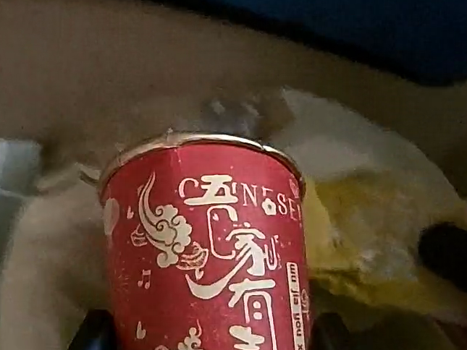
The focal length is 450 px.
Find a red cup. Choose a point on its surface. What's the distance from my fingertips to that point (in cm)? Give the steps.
Where the fingertips would meet: pixel (212, 316), depth ~ 13.1 cm
Red cup: pixel (200, 215), depth ~ 10.3 cm
Forward = object depth - fingertip depth = 10.3 - 13.1 = -2.8 cm
Right of the fingertips ~ -0.3 cm
Down from the fingertips ~ -3.1 cm
Distance = sqrt(forward**2 + right**2 + down**2) = sqrt((-2.8)**2 + (-0.3)**2 + (-3.1)**2) = 4.2 cm
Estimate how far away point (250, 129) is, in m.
0.208
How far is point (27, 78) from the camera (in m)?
0.200
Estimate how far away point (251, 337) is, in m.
0.095
